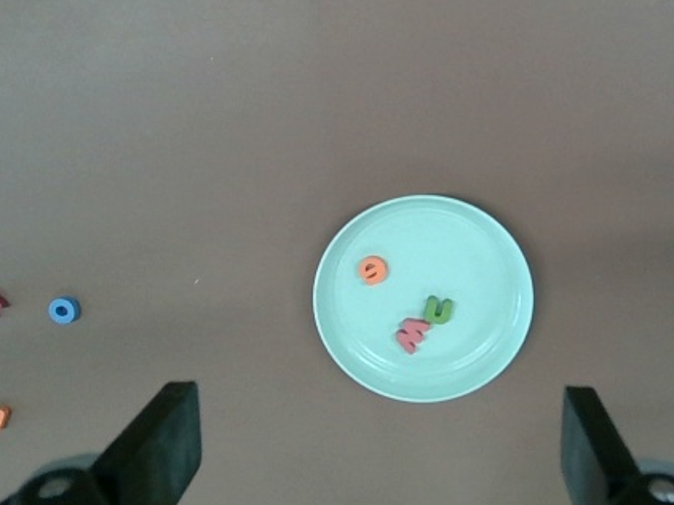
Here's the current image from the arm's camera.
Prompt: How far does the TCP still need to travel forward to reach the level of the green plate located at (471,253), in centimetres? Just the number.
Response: 39.7

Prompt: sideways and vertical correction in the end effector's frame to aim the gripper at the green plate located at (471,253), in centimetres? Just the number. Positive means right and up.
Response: (5.5, -5.8)

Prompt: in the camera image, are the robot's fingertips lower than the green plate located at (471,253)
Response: yes

